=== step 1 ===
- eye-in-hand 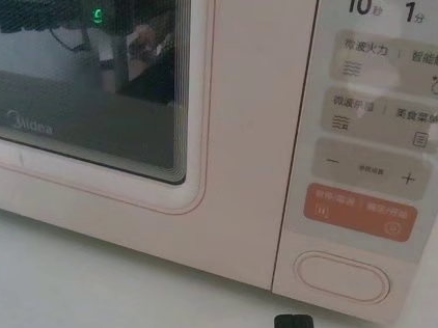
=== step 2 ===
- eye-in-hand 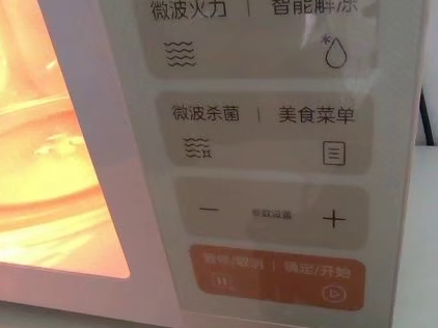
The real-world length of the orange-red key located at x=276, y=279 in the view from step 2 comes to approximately 2.3 inches.
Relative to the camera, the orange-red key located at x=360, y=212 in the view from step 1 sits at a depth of 8.8 inches.
